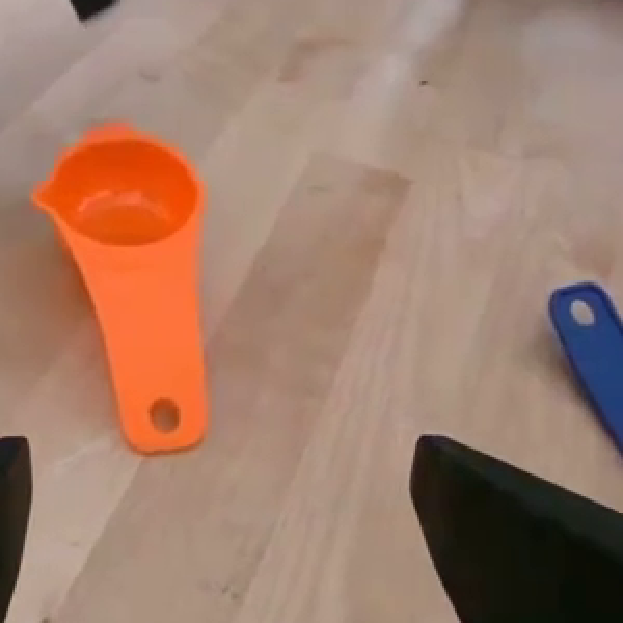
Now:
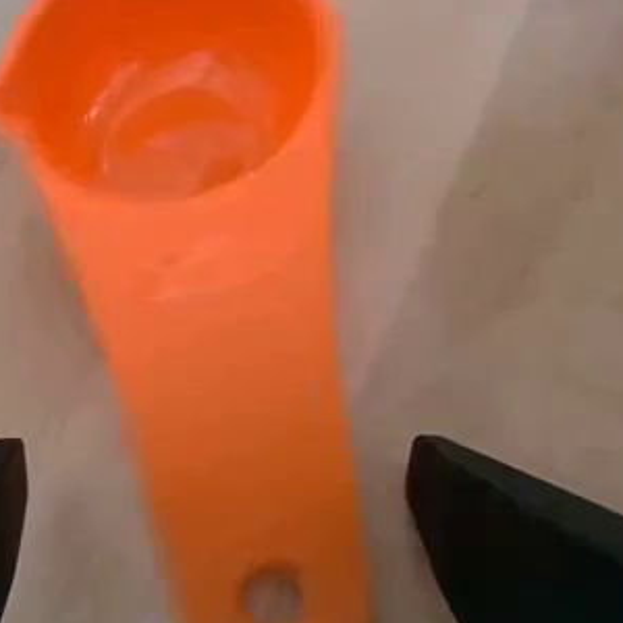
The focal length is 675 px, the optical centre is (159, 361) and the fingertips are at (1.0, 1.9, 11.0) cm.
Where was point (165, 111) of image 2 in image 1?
[120, 211]
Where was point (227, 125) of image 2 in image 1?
[150, 220]
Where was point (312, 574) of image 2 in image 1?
[182, 406]
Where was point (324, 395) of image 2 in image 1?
[193, 335]
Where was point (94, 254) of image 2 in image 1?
[87, 266]
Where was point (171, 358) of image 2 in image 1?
[122, 312]
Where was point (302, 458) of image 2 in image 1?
[181, 355]
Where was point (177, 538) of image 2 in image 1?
[122, 388]
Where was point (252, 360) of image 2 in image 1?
[161, 315]
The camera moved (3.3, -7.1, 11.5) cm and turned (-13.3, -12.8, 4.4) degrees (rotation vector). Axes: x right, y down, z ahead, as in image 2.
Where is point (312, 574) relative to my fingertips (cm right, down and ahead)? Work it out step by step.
Match in image 1: (182, 406)
Lens distortion: small
With the camera's turn undone = (182, 406) rotated by (13.3, 12.8, -4.4) degrees = (336, 238)
Disparity in y = 238 - 574 = -336 px
Pixels from centre = 238 - 361 = -123 px
Depth = (focal length × move down - pixels from centre × move ahead) / disparity = (675 × (-7.1) - (-123) × 11.5) / (-336) = (-4792.5 - (-1414.5)) / (-336) = -3378 / (-336) = 10.1 cm
Right of the camera = (x - centre x) × depth / focal length = (312 - 159) × 10.1 / 675 = 2.3 cm
Down from the camera = (y - centre y) × depth / focal length = (574 - 361) × 10.1 / 675 = 3.2 cm
From the fingertips = (right, down, depth) - fingertips = (2.3, 3.2, 10.1) - (1.0, 1.9, 11.0) = (1.3, 1.3, -0.9) cm
Between the fingers? yes
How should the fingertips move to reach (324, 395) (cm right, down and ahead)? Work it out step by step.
Match in image 1: (193, 335)
Lens distortion: small
With the camera's turn undone = (193, 335) rotated by (13.3, 12.8, -4.4) degrees = (345, 160)
Disparity in y = 160 - 395 = -235 px
Pixels from centre = 160 - 361 = -201 px
Depth = (focal length × move down - pixels from centre × move ahead) / disparity = (675 × (-7.1) - (-201) × 11.5) / (-235) = (-4792.5 - (-2311.5)) / (-235) = -2481 / (-235) = 10.6 cm
Right of the camera = (x - centre x) × depth / focal length = (324 - 159) × 10.6 / 675 = 2.6 cm
Down from the camera = (y - centre y) × depth / focal length = (395 - 361) × 10.6 / 675 = 0.5 cm
From the fingertips = (right, down, depth) - fingertips = (2.6, 0.5, 10.6) - (1.0, 1.9, 11.0) = (1.6, -1.4, -0.4) cm
Between the fingers? maybe
